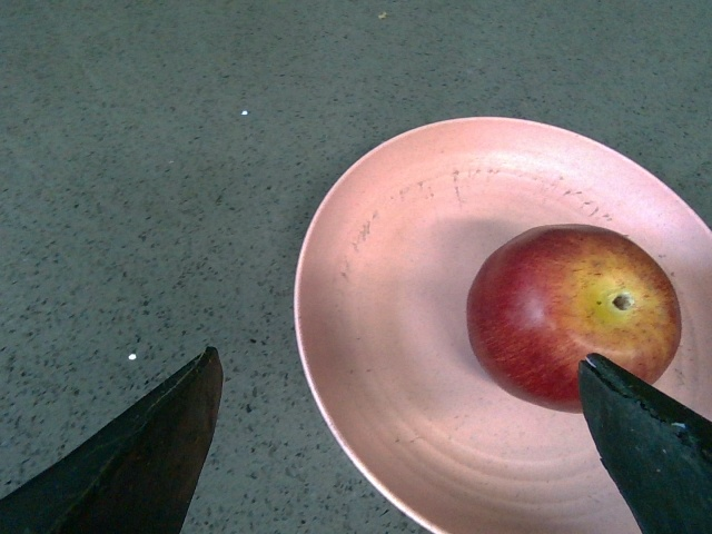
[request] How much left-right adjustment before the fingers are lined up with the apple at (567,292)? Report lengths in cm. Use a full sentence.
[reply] The side-to-side move that centers the gripper on the apple at (567,292) is 6.9 centimeters right.
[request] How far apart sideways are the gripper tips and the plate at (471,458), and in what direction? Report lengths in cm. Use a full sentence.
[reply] To line the gripper up with the plate at (471,458), it needs to move 4.4 centimeters right.
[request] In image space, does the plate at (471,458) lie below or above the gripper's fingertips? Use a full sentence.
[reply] In the image, the plate at (471,458) is below the gripper's fingertips.
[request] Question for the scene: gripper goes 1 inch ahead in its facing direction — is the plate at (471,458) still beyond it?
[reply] Yes
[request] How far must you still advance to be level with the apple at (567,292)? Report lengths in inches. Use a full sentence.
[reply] Ignoring sideways offset, the apple at (567,292) is ahead of the fingertips along the approach axis by 2.4 inches.
